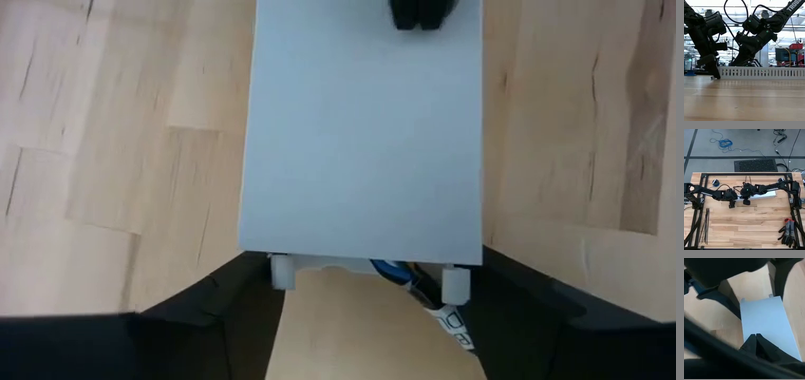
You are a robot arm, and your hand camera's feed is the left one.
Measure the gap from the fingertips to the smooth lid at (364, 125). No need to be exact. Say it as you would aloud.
Two inches

